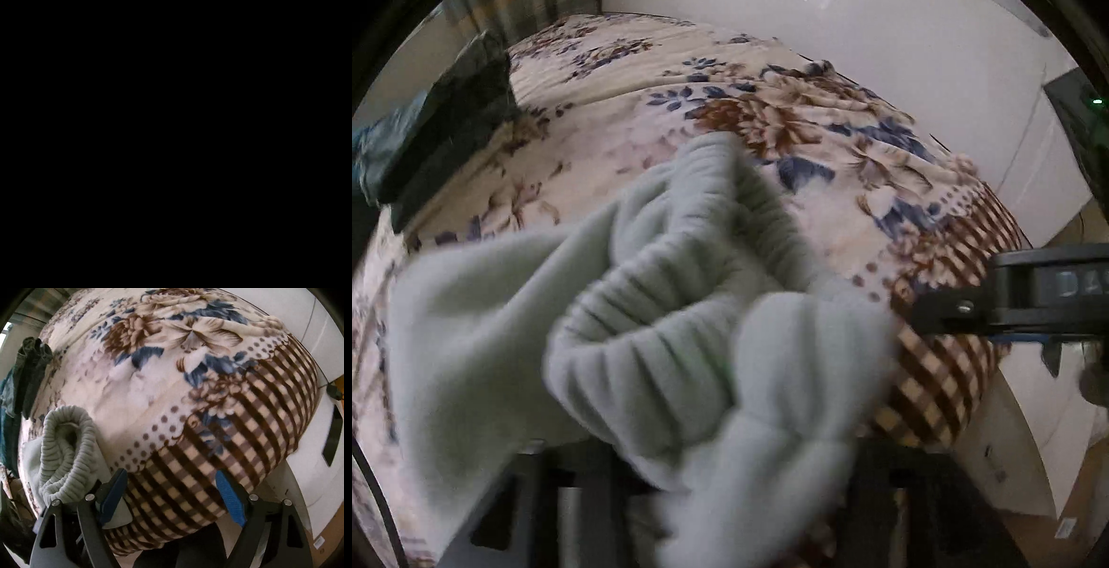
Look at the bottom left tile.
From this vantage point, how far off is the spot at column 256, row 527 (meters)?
around 0.041 meters

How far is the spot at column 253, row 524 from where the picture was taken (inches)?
around 1.7 inches

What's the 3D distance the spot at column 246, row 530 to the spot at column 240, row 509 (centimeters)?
around 2.0 centimeters

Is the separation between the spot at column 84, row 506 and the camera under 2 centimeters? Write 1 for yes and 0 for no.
0

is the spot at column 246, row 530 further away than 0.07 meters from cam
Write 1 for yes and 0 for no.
0

